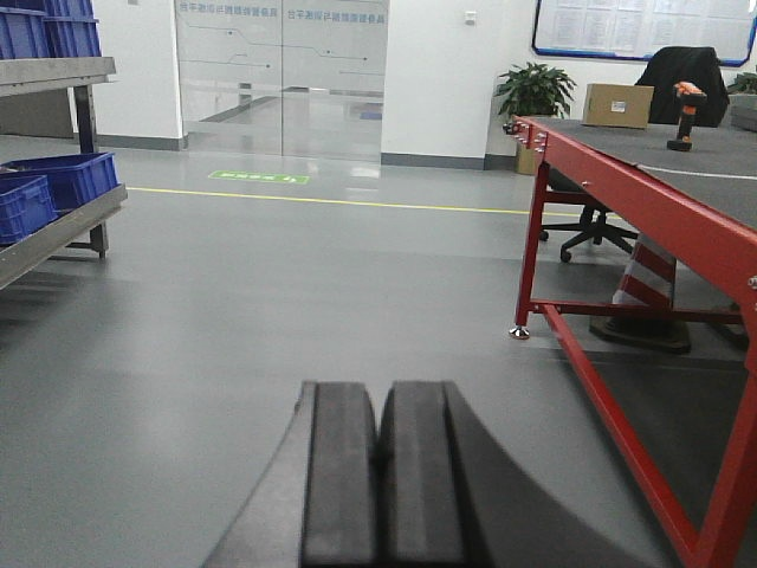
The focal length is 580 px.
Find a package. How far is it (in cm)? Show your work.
Pixel: (613, 105)
Edge pixels: (585, 103), (649, 107)
Span in the image = √((649 − 585)² + (107 − 103)²) = 64 px
Physical span ≈ 23.5 cm
Distance = focal length × physical span / span in the image = 580 × 23.5 / 64 = 213.0 cm
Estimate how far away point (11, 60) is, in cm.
176.6
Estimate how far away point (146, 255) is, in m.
2.841
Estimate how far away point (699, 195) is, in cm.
111.0
